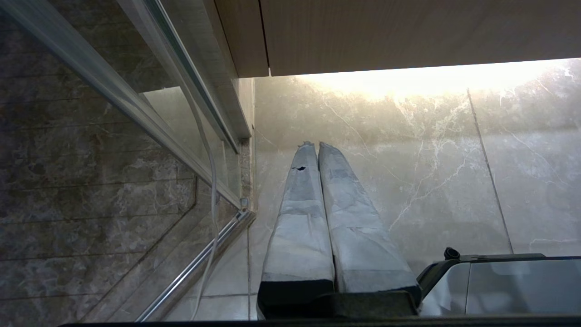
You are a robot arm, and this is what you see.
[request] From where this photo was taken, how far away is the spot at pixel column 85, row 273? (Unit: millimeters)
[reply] 626 millimeters
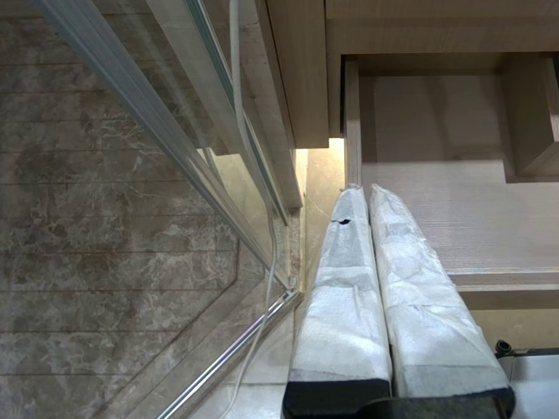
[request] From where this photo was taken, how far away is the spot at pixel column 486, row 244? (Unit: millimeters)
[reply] 585 millimeters
